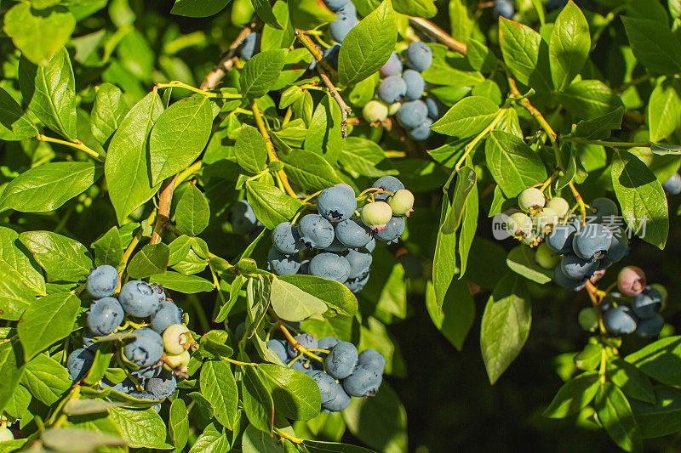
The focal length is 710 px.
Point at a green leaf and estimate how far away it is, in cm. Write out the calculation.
Location: (131, 158)
Edge pixels: (119, 223), (146, 95)
Apparent span = √((146 − 119)² + (223 − 95)²) = 131 px
True span ≈ 4.6 cm
Depth = focal length × true span / apparent span = 710 × 4.6 / 131 = 24.9 cm
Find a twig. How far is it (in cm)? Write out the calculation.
Location: (227, 59)
Edge pixels: (204, 90), (257, 18)
Apparent span = √((257 − 204)² + (90 − 18)²) = 89 px
True span ≈ 3.9 cm
Depth = focal length × true span / apparent span = 710 × 3.9 / 89 = 31.1 cm
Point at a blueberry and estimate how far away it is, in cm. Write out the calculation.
Location: (139, 298)
Edge pixels: (121, 288), (157, 308)
Apparent span = √((157 − 121)² + (308 − 288)²) = 41 px
True span ≈ 1.3 cm
Depth = focal length × true span / apparent span = 710 × 1.3 / 41 = 22.5 cm
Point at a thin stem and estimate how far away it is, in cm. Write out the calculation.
Location: (72, 145)
Edge pixels: (37, 134), (103, 157)
Apparent span = √((103 − 37)² + (157 − 134)²) = 70 px
True span ≈ 2.7 cm
Depth = focal length × true span / apparent span = 710 × 2.7 / 70 = 27.4 cm
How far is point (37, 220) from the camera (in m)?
0.32
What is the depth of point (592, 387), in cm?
31.4
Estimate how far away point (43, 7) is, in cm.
21.6
